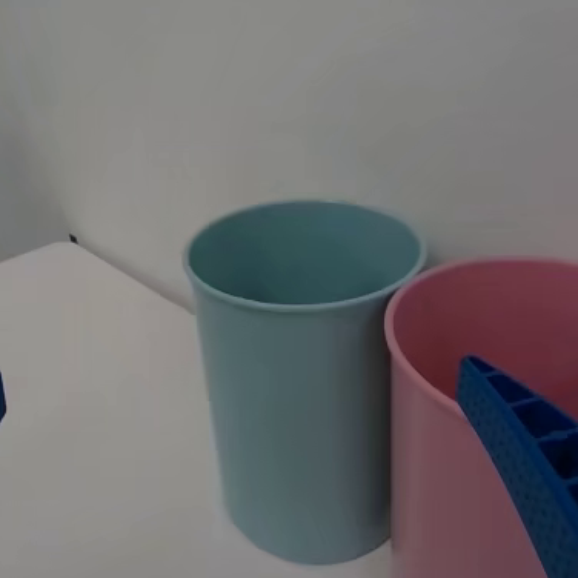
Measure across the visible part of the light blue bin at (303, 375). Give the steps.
Actual span ≈ 26.3 cm
Edge pixels: (266, 550), (311, 202)
Span in pixels = √((311 − 266)² + (550 − 202)²) = 351 px
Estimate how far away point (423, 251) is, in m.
0.40
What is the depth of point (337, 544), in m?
0.42
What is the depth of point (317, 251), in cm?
49.4
